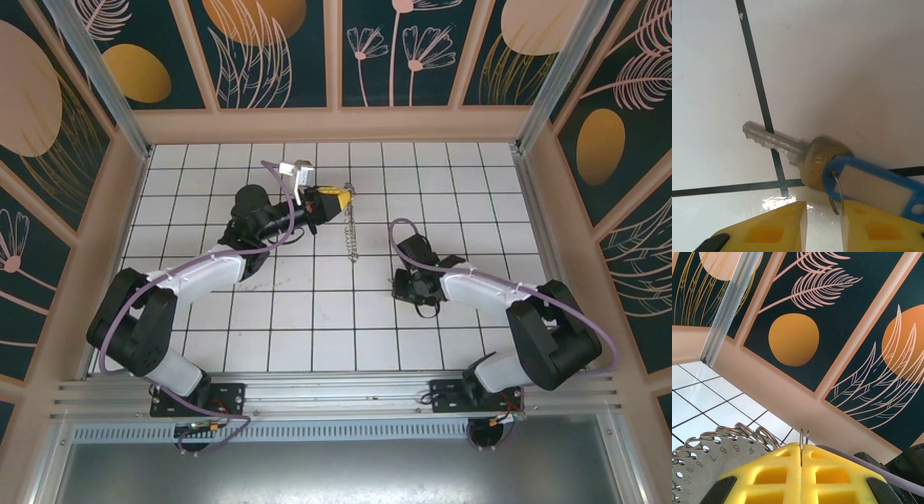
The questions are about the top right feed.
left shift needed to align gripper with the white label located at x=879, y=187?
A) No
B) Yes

A

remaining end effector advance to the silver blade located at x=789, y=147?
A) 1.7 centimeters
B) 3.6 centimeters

A

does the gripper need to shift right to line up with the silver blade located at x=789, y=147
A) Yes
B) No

B

